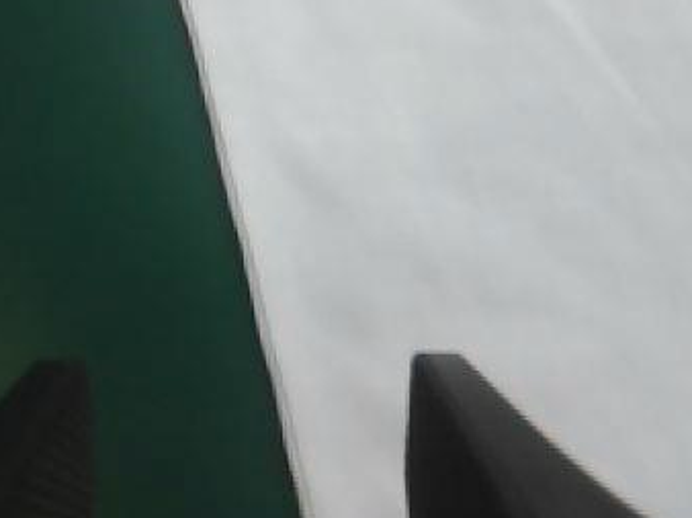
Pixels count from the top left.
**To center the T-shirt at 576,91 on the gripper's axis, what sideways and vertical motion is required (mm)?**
82 mm right / 0 mm up

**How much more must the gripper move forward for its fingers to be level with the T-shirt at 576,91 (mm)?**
138 mm

